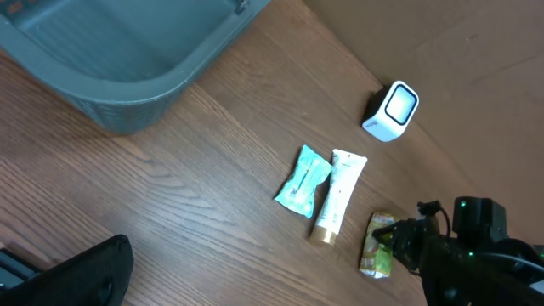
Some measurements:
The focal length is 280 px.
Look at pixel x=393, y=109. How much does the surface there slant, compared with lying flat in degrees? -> 18 deg
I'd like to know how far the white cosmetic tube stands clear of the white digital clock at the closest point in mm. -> 89mm
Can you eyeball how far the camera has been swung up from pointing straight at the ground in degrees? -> 28 deg
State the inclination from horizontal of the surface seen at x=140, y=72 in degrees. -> 0 deg
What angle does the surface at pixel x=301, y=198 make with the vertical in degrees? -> 79 deg
